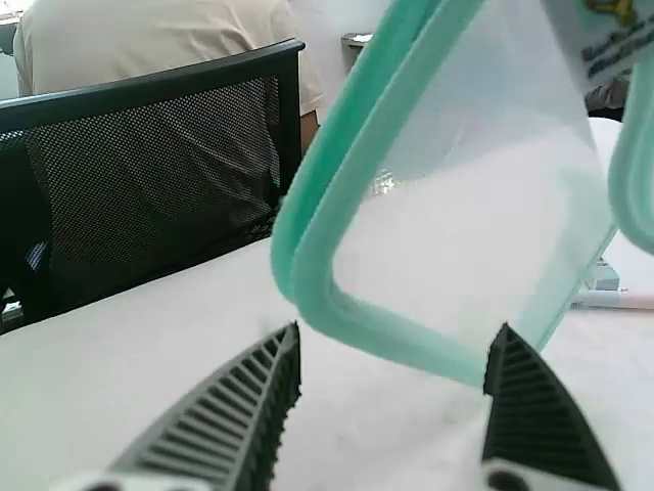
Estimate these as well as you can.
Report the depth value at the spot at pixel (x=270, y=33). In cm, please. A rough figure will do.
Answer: 80
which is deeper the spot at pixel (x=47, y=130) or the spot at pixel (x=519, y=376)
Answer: spot at pixel (x=47, y=130)
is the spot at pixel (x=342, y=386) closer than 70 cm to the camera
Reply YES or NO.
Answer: YES
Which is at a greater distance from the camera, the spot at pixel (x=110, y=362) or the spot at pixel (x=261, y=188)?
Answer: spot at pixel (x=261, y=188)
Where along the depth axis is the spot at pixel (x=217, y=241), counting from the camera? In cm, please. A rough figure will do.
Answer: 73
